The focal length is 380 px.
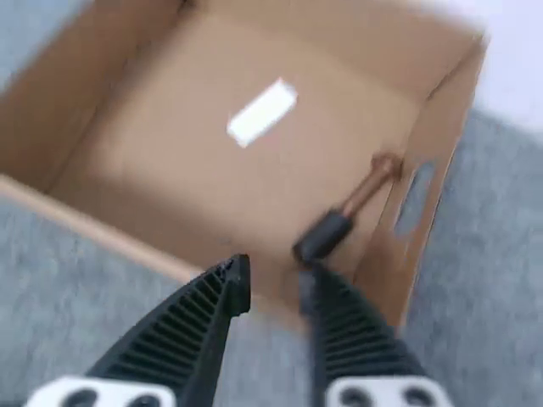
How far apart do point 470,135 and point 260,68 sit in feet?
0.499

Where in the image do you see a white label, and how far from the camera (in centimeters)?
(264, 113), 24.6 centimeters

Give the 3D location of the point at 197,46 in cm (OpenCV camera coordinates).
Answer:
(-5.5, -10.5, 25.5)

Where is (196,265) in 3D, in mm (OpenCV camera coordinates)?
(-47, 35, 214)

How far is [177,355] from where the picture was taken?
8.7cm

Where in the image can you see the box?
[120, 230]

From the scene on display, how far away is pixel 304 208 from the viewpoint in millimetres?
232

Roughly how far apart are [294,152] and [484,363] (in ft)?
0.548

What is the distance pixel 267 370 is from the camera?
0.673 ft

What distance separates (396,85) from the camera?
0.851ft

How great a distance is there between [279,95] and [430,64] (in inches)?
3.72

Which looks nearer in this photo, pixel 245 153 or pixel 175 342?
pixel 175 342

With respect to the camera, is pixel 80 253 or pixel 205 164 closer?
pixel 80 253

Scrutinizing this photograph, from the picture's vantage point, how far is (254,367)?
0.205 m

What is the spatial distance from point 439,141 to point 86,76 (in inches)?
7.63

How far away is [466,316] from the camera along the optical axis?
22.9 centimetres

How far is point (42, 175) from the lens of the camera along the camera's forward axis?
20.7 centimetres

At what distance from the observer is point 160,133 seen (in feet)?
0.765

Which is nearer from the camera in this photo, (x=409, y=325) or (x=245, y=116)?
(x=409, y=325)
